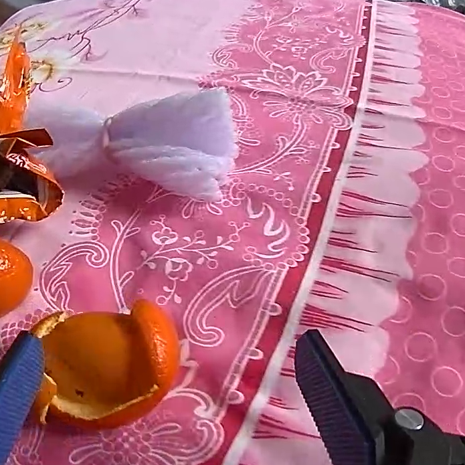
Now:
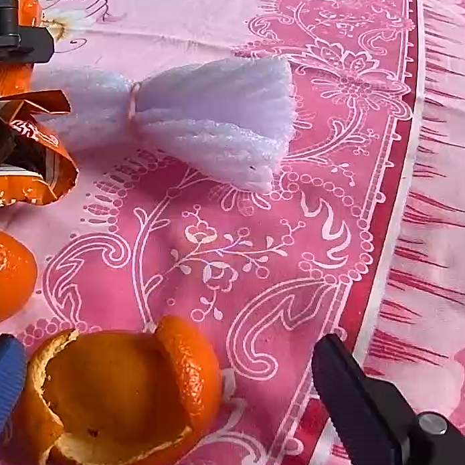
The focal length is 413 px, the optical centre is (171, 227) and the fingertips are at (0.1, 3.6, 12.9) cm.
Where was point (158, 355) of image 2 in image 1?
[133, 333]
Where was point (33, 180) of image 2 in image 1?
[28, 201]
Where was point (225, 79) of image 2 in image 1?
[178, 110]
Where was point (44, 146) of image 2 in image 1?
[35, 173]
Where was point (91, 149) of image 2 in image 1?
[75, 174]
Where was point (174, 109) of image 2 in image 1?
[139, 138]
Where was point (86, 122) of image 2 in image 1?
[68, 153]
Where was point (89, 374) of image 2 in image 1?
[76, 347]
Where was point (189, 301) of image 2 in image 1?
[155, 289]
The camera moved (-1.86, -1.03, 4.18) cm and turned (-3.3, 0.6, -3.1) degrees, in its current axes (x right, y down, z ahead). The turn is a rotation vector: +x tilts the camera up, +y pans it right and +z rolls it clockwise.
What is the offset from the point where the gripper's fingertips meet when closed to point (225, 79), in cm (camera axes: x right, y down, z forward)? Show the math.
Match in image 1: (178, 110)
Lens distortion: small
Corrected for the turn = (178, 110) rotated by (3.3, -0.6, 3.1) degrees = (181, 84)
Parallax in x = 181 - 225 = -44 px
Pixels from centre = 181 - 171 = 10 px
Depth = (focal length * move right - pixels from centre * move ahead) / parallax = (413 * (-1.86) - 10 * 4.18) / (-44) = (-768.18 - 41.8) / (-44) = -809.98 / (-44) = 18.4 cm
Right of the camera ~ 2.5 cm
Down from the camera ~ -6.9 cm
From the fingertips = (right, down, depth) - fingertips = (2.5, -6.9, 18.4) - (0.1, 3.6, 12.9) = (2.4, -10.5, 5.5) cm
Between the fingers? no
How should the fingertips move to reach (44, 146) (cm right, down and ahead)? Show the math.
Match in image 1: (35, 173)
Lens distortion: too large to triangulate
Depth by eye ~ 17.4 cm
Right of the camera ~ -5.6 cm
Down from the camera ~ -3.6 cm
From the fingertips = (right, down, depth) - fingertips = (-5.6, -3.6, 17.4) - (0.1, 3.6, 12.9) = (-5.7, -7.2, 4.5) cm
Between the fingers? no
